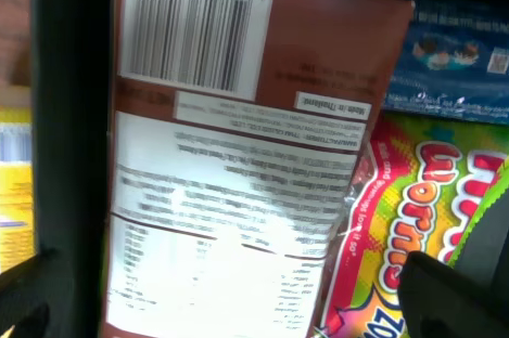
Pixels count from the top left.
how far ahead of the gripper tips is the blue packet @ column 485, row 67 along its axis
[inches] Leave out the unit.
1.6
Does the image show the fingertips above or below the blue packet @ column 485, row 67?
below
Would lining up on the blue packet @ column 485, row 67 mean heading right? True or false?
true
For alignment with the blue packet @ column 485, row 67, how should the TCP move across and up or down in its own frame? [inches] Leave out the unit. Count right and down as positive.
3.3, -1.8
